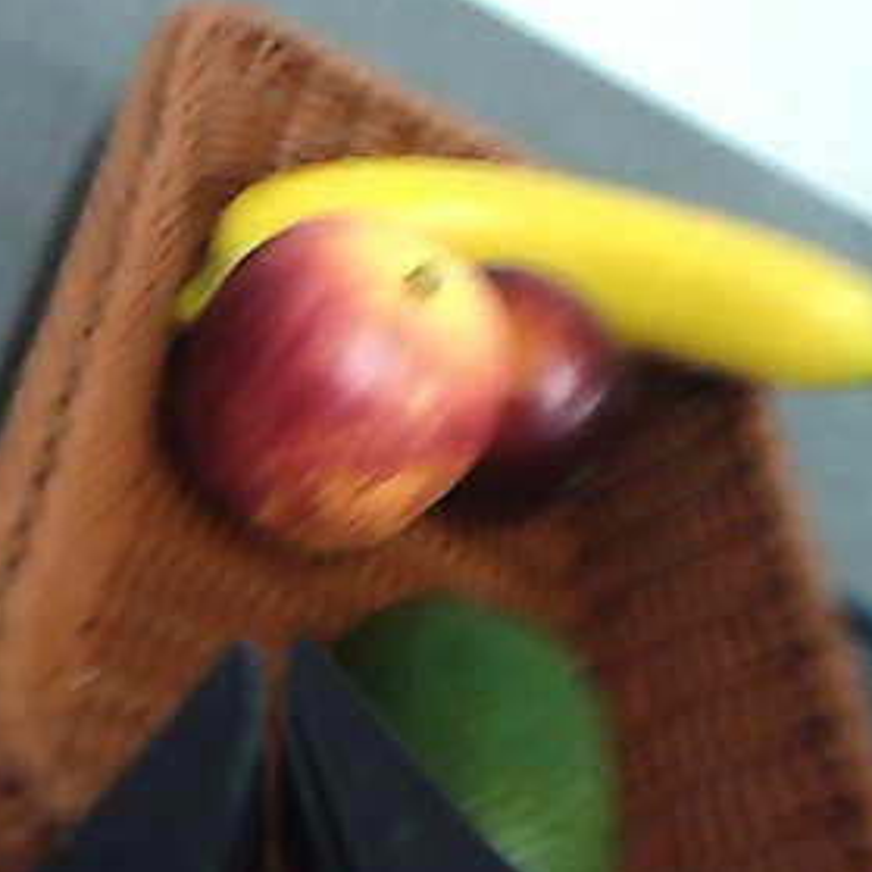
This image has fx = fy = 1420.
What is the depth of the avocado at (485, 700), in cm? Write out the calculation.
True span ≈ 5.6 cm
Edges: (406, 605), (612, 852)
Apparent span = √((612 − 406)² + (852 − 605)²) = 322 px
Distance = focal length × true span ÷ apparent span = 1420 × 5.6 ÷ 322 = 24.7 cm
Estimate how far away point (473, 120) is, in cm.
61.0
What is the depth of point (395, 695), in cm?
25.3
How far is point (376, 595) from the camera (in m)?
0.34
